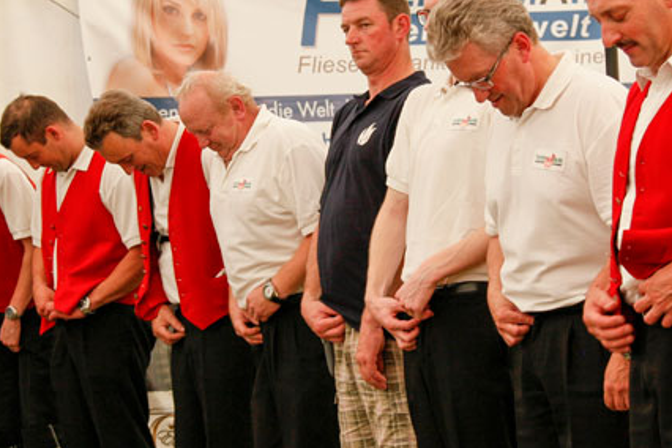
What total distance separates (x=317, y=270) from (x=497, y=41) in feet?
4.15

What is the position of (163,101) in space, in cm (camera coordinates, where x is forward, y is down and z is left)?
(648, -57, 81)

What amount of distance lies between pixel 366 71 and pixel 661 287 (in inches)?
67.0

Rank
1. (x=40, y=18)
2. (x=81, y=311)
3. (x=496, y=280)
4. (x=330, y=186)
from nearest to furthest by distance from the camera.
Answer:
(x=496, y=280) → (x=330, y=186) → (x=81, y=311) → (x=40, y=18)

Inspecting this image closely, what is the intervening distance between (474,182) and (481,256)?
0.70 feet

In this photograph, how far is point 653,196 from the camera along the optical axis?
2.67 meters

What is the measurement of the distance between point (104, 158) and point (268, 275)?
3.16 feet

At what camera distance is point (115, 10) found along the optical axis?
21.1 ft

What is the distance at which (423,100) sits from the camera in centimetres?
382

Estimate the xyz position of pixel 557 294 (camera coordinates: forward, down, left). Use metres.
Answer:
(3.10, 0.16, -0.49)

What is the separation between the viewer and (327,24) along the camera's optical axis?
674 centimetres

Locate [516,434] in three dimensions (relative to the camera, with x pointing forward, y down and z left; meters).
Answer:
(3.46, 0.52, -0.45)

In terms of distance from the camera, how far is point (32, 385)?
18.3ft

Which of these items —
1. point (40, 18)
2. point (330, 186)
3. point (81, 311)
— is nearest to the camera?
point (330, 186)

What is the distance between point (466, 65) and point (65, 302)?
2.52 metres

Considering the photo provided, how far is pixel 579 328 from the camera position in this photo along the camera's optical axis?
3.07 meters

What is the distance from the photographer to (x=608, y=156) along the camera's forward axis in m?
3.05

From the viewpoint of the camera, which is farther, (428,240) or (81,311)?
(81,311)

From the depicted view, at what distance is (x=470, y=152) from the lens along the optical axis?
3592 mm

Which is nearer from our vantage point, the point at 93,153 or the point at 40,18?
the point at 93,153

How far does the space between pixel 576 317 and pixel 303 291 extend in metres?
1.42

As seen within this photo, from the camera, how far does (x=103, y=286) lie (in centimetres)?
516

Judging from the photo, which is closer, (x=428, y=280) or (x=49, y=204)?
(x=428, y=280)
